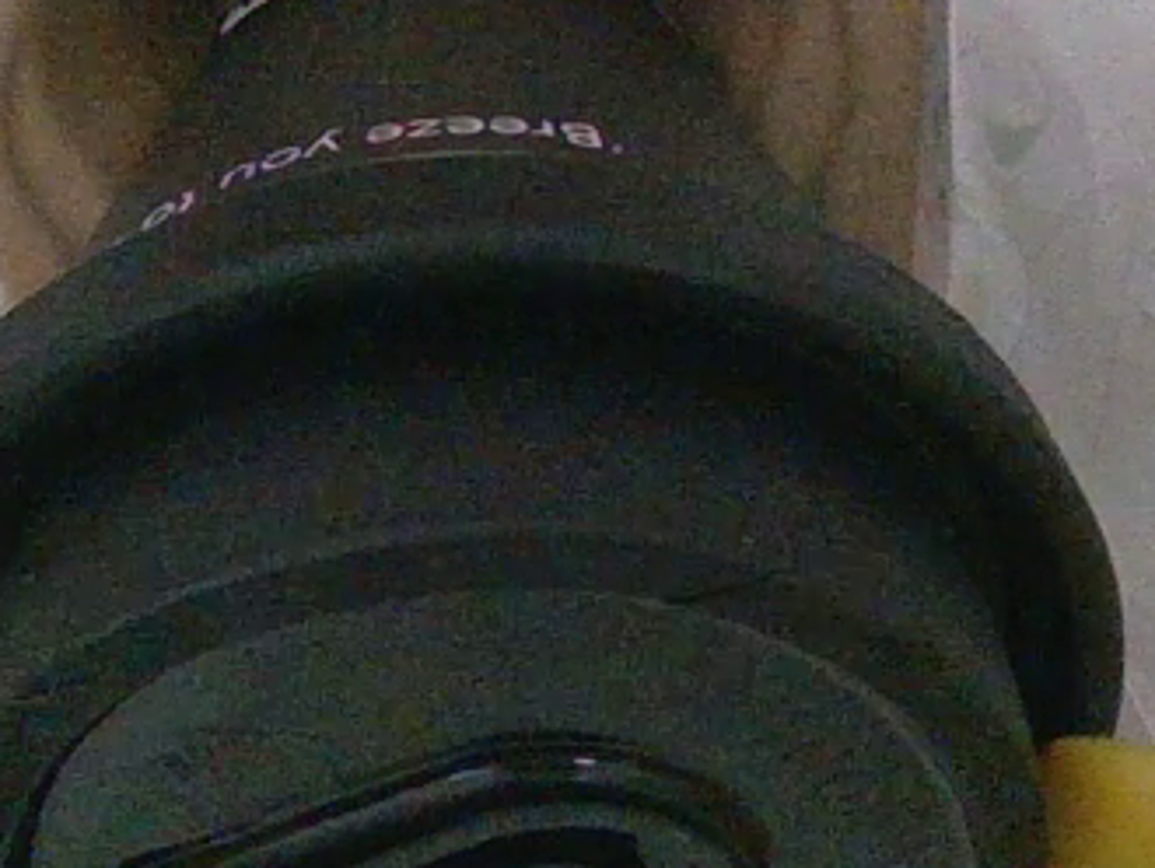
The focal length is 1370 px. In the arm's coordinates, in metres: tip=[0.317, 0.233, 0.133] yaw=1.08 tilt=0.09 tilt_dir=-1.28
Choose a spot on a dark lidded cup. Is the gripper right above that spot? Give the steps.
Dark lidded cup: at (456, 474)
Spot straight below the gripper: (468, 816)
Offset right in the image: about 0.000 m
Offset up in the image: about 0.034 m
Image right, in the arm's axes = (cos(yaw), sin(yaw)) = (cos(1.08), sin(1.08)) = (0.471, 0.882)
Image up, in the arm's axes = (-sin(yaw), cos(yaw)) = (-0.882, 0.471)
Move = offset right * image right + offset up * image up = 0.000 * (0.471, 0.882) + 0.034 * (-0.882, 0.471) = (-0.030, 0.016) m
New position = tip + move = (0.317, 0.233) + (-0.030, 0.016) = (0.287, 0.249) m
Distance to move = sqrt((-0.030)^2 + 0.016^2) = 0.034 m
Lined up (within 0.02 m)? 0.034 >= 0.02, so no
